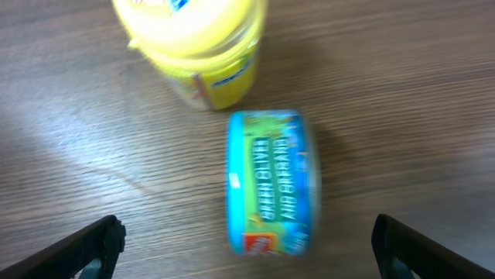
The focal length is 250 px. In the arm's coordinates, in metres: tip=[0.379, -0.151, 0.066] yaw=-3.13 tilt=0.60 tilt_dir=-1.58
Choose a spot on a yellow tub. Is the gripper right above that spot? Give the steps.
Yellow tub: at (196, 36)
Where the gripper would land: (245, 226)
Offset right in the image ≈ -0.017 m
Offset up in the image ≈ 0.066 m
Image right, in the arm's axes = (cos(yaw), sin(yaw)) = (cos(-3.13), sin(-3.13)) = (-1.000, -0.012)
Image up, in the arm's axes = (-sin(yaw), cos(yaw)) = (0.012, -1.000)
Move = offset right × image right + offset up × image up = -0.017 × (-1.000, -0.012) + 0.066 × (0.012, -1.000) = (0.018, -0.066) m
Target = tip + move = (0.379, -0.151) + (0.018, -0.066) = (0.397, -0.217) m
Distance to move = √(0.018² + (-0.066)²) = 0.068 m
Lined up (within 0.02 m)? 0.068 ≥ 0.02, so no
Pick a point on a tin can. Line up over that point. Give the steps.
Tin can: at (274, 180)
Where the gripper would land: (245, 226)
Offset right in the image ≈ 0.011 m
Offset up in the image ≈ 0.018 m
Image right, in the arm's axes = (cos(yaw), sin(yaw)) = (cos(-3.13), sin(-3.13)) = (-1.000, -0.012)
Image up, in the arm's axes = (-sin(yaw), cos(yaw)) = (0.012, -1.000)
Move = offset right × image right + offset up × image up = 0.011 × (-1.000, -0.012) + 0.018 × (0.012, -1.000) = (-0.011, -0.018) m
Target = tip + move = (0.379, -0.151) + (-0.011, -0.018) = (0.368, -0.169) m
Distance to move = √((-0.011)² + (-0.018)²) = 0.021 m
Lined up before the move (within 0.02 m)? 0.021 ≥ 0.02, so no
